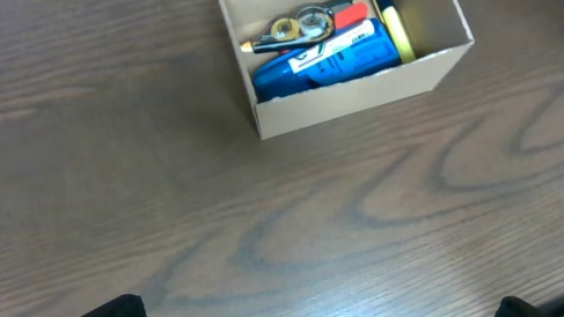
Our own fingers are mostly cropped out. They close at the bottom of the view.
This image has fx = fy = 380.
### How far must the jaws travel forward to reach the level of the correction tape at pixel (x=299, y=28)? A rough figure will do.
about 33 centimeters

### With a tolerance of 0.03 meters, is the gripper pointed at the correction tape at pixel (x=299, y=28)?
no

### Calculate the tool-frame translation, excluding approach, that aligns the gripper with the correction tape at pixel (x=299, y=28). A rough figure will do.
2 centimeters left, 5 centimeters up

